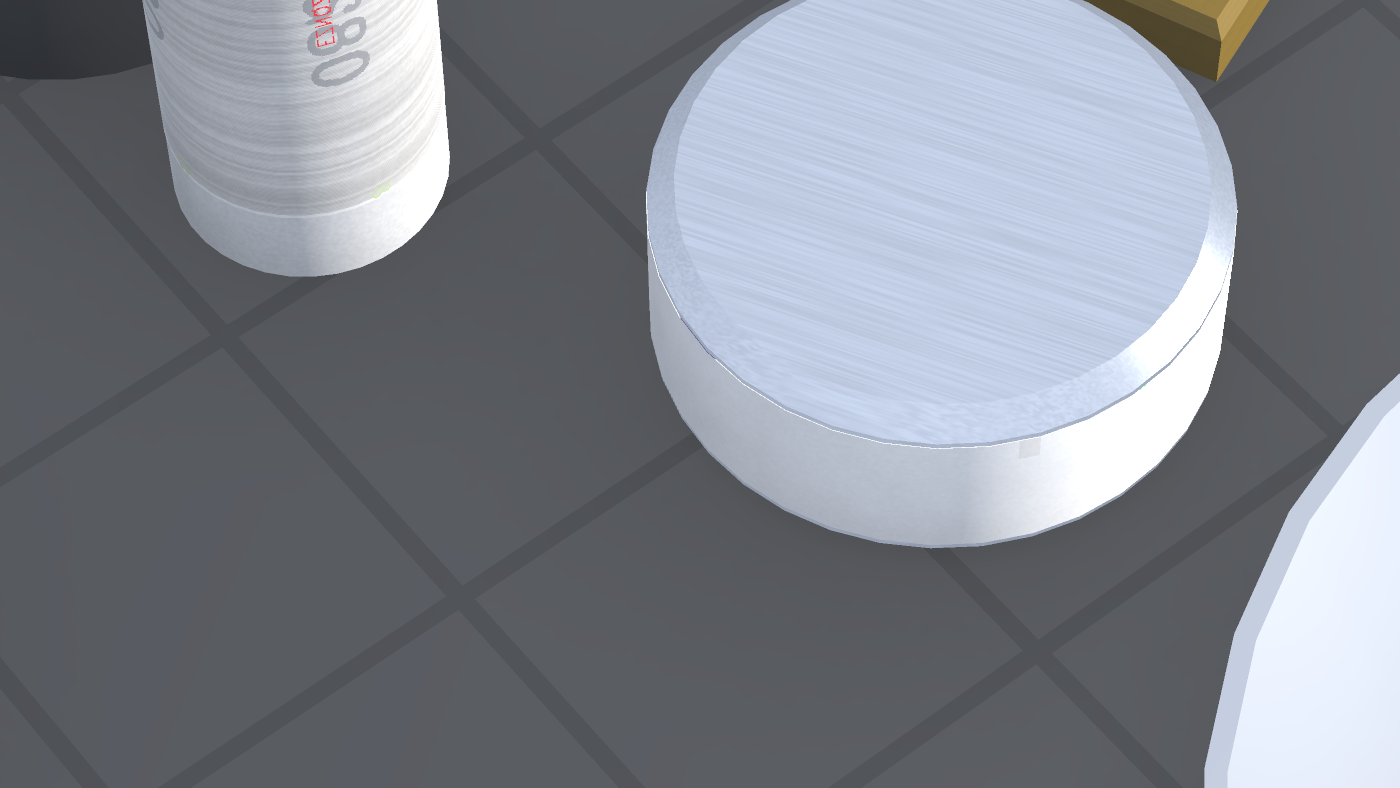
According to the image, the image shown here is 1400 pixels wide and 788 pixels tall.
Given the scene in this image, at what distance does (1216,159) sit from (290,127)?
133 mm

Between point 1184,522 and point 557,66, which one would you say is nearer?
point 1184,522

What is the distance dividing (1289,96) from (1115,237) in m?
0.070

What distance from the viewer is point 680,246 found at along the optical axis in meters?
0.690

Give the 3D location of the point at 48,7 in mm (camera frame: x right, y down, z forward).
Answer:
(-99, -59, 736)

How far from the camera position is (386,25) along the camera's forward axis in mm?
690

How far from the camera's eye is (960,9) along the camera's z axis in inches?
28.06

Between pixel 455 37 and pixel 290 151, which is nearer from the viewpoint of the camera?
pixel 290 151

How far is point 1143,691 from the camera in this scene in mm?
688

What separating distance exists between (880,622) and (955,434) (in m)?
0.035

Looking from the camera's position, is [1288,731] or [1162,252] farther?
[1162,252]

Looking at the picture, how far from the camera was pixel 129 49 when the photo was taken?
0.748m

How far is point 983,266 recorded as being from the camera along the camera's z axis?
2.252 ft

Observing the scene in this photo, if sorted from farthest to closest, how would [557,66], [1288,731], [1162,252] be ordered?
[557,66], [1162,252], [1288,731]

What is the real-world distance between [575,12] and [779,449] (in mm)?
102

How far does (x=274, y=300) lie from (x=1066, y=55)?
124 mm

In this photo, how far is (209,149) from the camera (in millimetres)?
710

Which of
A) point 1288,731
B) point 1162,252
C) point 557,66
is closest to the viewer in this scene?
point 1288,731

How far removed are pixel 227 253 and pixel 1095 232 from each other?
13.4 cm

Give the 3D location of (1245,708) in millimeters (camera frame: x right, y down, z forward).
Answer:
(71, 41, 635)

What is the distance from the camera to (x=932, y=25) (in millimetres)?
711

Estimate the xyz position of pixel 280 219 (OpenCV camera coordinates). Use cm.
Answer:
(-6.2, -2.6, 71.8)

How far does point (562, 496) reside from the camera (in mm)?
707
